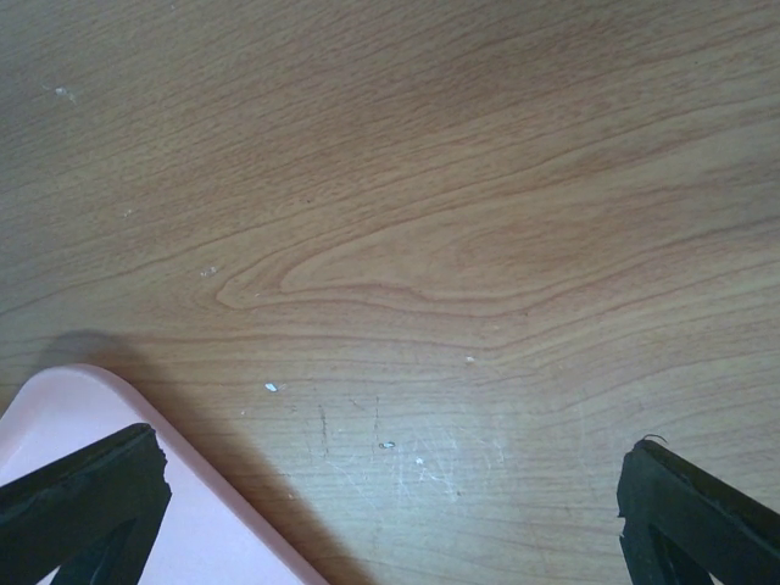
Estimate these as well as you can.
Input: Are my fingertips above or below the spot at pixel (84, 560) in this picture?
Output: In the picture, the fingertips are above the spot at pixel (84, 560).
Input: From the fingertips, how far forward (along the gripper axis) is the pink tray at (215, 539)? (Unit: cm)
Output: 6.1 centimeters in the pointing direction.
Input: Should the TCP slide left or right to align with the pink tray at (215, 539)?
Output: Looks like left.
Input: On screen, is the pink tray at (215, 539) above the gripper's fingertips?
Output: No.
